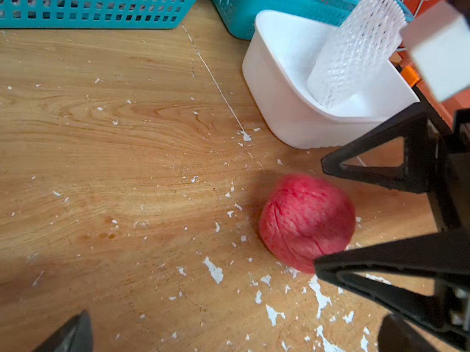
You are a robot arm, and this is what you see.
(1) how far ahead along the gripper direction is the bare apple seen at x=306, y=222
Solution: Still 4.5 inches.
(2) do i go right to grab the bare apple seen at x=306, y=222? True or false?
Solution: True.
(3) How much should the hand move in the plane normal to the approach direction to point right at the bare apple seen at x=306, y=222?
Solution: Go 2.0 inches to the right and 1.8 inches down.
